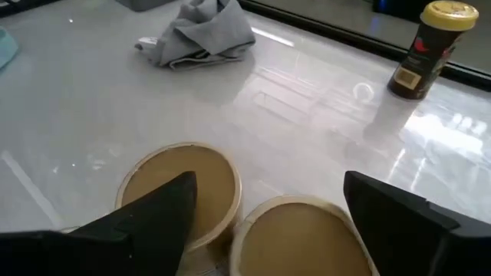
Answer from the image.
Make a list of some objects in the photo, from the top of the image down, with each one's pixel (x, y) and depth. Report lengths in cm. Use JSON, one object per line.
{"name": "brown bottle with yellow lid", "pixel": [443, 25], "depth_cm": 26.4}
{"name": "gray cloth", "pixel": [203, 32], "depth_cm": 33.1}
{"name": "jar with tan lid", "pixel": [217, 211], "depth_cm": 12.3}

